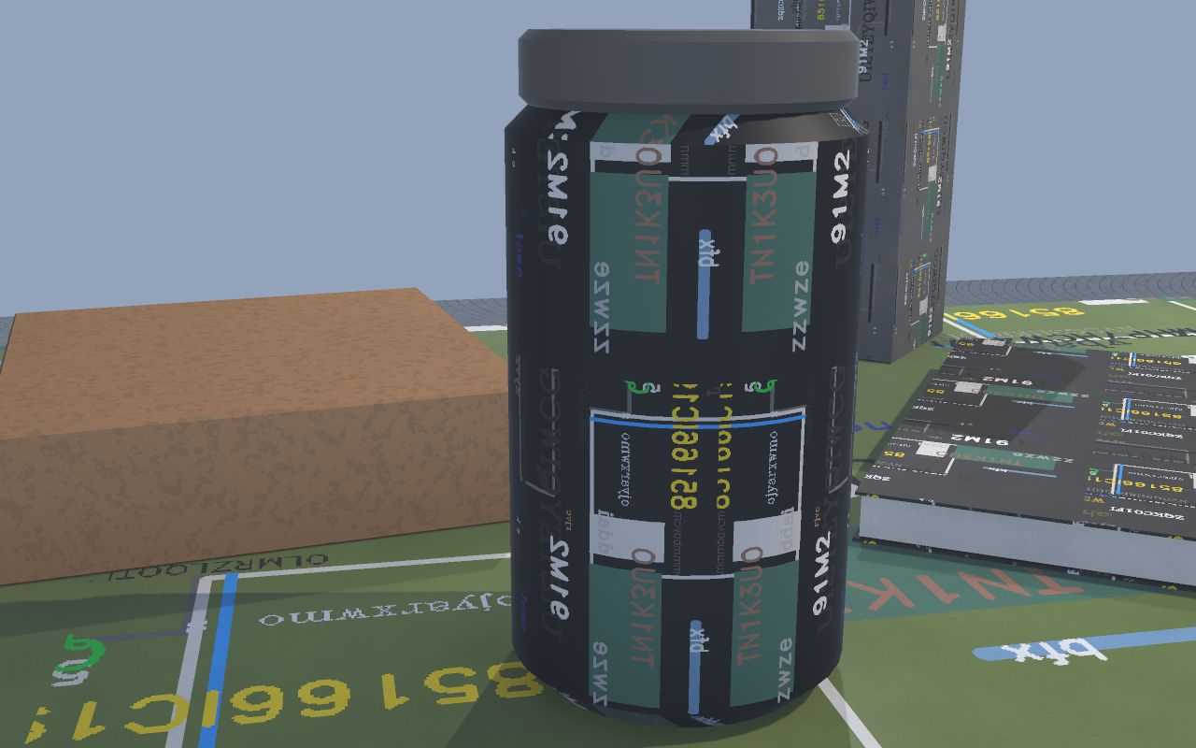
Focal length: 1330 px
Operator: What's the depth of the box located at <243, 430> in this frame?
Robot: ~0.356 m.
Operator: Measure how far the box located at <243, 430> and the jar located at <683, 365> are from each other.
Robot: ~0.154 m.
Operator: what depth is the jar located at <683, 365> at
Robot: ~0.251 m.
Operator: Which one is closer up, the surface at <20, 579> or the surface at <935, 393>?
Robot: The surface at <20, 579>.
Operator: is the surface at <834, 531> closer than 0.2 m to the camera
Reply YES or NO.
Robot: NO.
